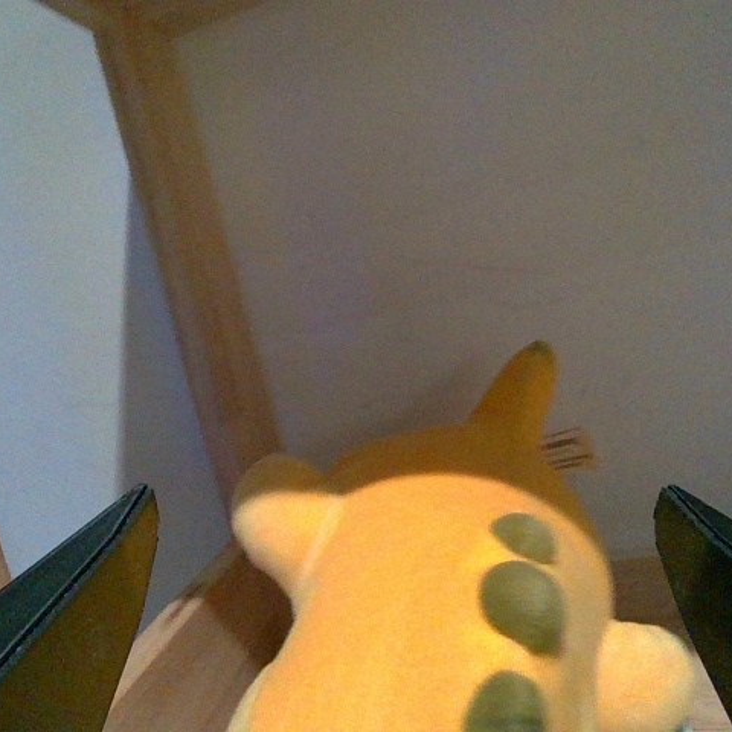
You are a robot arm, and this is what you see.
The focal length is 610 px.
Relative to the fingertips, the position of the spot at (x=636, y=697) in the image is lower.
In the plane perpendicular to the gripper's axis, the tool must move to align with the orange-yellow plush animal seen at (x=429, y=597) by 1.1 centimetres to the right and 5.3 centimetres down.
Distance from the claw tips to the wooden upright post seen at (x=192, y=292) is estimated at 27.4 centimetres.
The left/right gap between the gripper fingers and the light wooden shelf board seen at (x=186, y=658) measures 7.8 centimetres to the left.
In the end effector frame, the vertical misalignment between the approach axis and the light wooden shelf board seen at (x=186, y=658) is 16.2 centimetres down.
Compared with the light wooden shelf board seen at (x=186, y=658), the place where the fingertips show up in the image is higher.
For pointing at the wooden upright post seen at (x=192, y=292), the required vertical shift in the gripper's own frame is down.
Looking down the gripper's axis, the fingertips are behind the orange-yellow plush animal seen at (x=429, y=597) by 2.6 centimetres.
